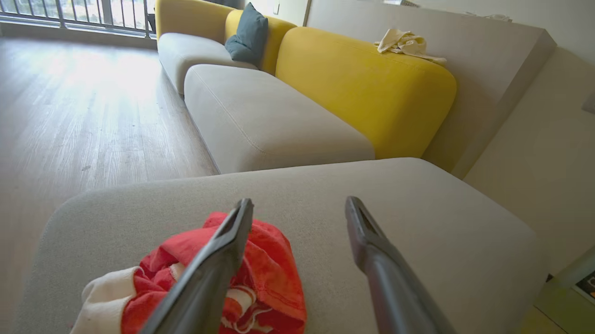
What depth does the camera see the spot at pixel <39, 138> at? 1016 mm
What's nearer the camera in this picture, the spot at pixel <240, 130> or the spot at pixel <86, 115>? the spot at pixel <240, 130>
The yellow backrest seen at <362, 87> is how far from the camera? 979 mm
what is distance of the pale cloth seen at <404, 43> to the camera 943 mm
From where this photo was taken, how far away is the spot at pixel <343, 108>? 1064 mm
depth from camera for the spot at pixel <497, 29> 790 mm
